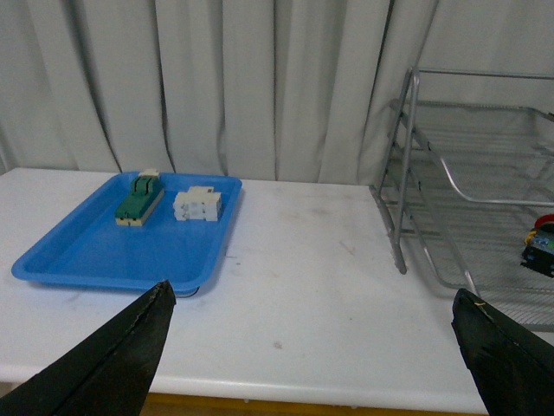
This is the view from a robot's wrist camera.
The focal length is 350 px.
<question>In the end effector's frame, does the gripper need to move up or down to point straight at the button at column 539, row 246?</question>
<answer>Down</answer>
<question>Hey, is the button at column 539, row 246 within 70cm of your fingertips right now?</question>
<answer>Yep</answer>
